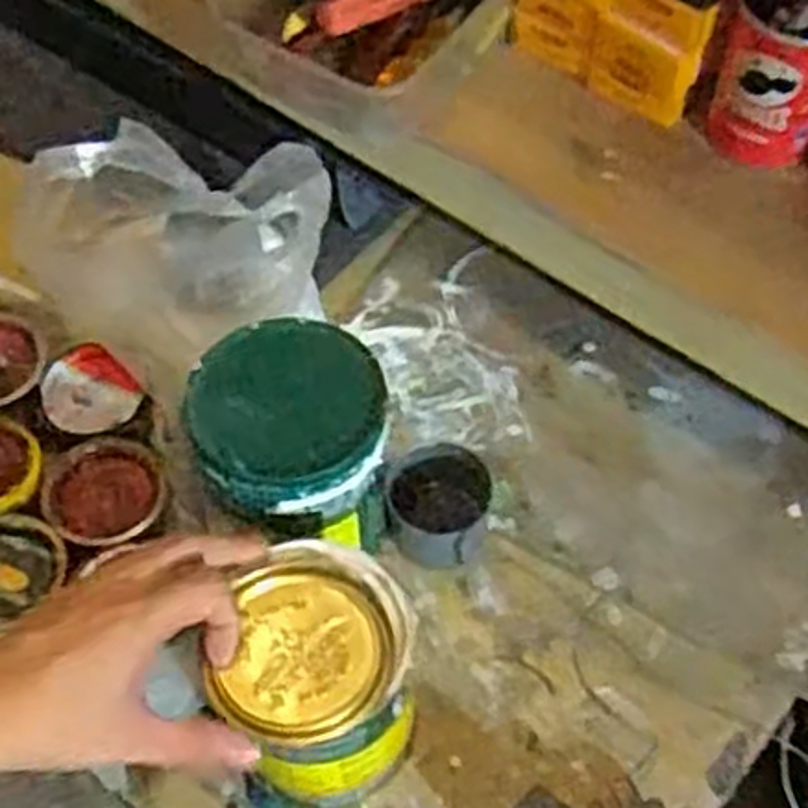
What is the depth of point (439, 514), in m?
0.756
